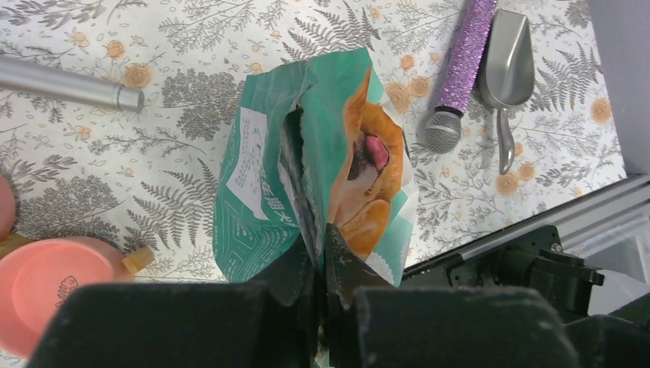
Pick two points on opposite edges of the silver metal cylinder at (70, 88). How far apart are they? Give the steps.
Physical size ~ 3.0 cm
Edge pixels: (68, 100), (73, 73)
Size in pixels = sqrt((73 - 68)**2 + (100 - 73)**2) = 27 px
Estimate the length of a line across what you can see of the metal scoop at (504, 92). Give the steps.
Physical size ~ 7.5 cm
Edge pixels: (478, 85), (527, 98)
Size in pixels = sqrt((527 - 478)**2 + (98 - 85)**2) = 51 px
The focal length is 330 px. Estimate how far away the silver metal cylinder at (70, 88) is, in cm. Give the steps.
Depth = focal length * physical size / size in pixels = 330 * 3.0 / 27 = 36.7 cm
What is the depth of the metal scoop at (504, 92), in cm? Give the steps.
Depth = focal length * physical size / size in pixels = 330 * 7.5 / 51 = 48.5 cm
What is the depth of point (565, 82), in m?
0.527
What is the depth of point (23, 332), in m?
0.350
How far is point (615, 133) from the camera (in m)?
0.551
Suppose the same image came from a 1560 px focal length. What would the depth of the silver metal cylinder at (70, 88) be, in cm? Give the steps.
Depth = focal length * physical size / size in pixels = 1560 * 3.0 / 27 = 173.3 cm
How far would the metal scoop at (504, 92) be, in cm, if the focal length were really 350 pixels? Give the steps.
Depth = focal length * physical size / size in pixels = 350 * 7.5 / 51 = 51.5 cm
